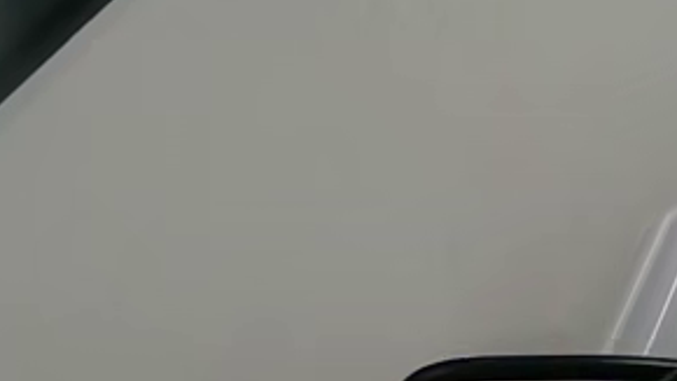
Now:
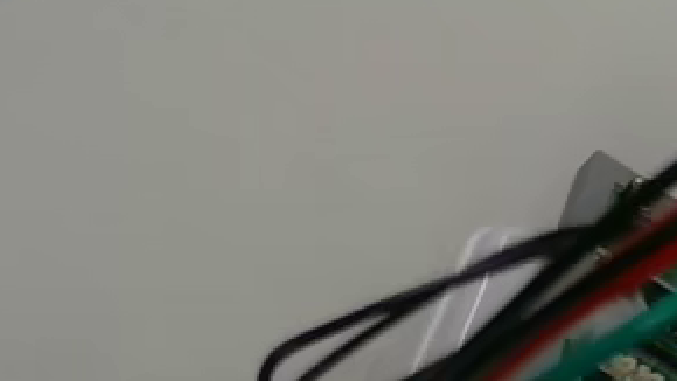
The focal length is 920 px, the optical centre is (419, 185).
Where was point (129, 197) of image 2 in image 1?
[300, 169]
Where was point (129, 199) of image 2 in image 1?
[300, 171]
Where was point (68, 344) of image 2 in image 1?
[241, 321]
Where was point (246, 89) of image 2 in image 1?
[418, 53]
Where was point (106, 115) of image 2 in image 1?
[276, 84]
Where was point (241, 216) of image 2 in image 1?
[414, 187]
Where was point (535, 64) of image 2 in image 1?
out of view
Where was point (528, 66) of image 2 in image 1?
out of view
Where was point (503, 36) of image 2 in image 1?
out of view
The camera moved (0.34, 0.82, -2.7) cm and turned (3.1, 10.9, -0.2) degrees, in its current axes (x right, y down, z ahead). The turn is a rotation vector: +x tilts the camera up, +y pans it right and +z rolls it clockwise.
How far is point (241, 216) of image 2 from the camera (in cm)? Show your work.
In image 1: (414, 187)
Lens distortion: small
Corrected for the turn = (414, 187) rotated by (-3.1, -10.9, 0.2) degrees = (236, 237)
Disparity in y = 237 − 216 = 21 px
Pixels from centre = 237 − 185 = 52 px
Depth = (focal length × move down − pixels from centre × move ahead) / disparity = (920 × 0.82 − 52 × (-2.7)) / 21 = (754.4 − (-140.4)) / 21 = 894.8 / 21 = 42.6 cm
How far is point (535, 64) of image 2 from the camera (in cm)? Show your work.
In image 1: out of view, so can't triangulate
Estimated depth ≈ 56.3 cm
